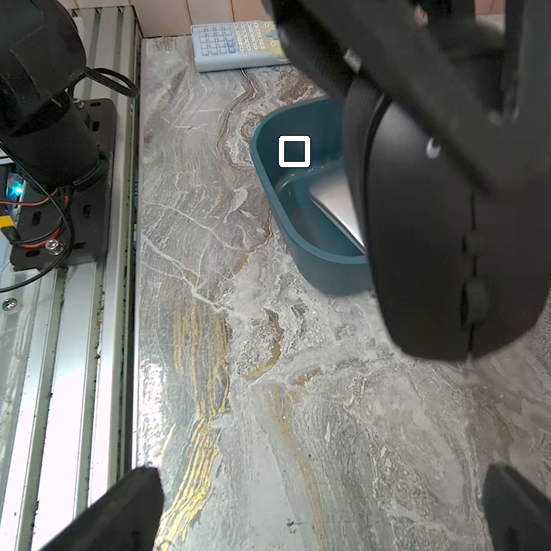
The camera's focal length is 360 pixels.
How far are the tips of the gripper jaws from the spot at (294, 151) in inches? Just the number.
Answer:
11.5
